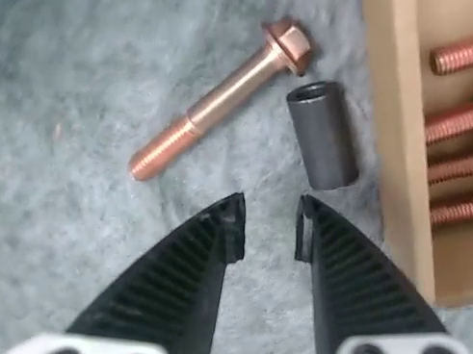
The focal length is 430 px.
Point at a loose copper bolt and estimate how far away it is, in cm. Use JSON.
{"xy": [224, 100], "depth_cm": 13.9}
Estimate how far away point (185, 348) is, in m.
0.079
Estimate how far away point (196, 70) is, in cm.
14.2
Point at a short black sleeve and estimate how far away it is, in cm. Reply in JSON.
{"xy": [323, 134], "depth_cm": 14.0}
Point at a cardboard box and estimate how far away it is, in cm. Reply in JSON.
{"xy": [393, 100], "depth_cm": 12.1}
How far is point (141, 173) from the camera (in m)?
0.146
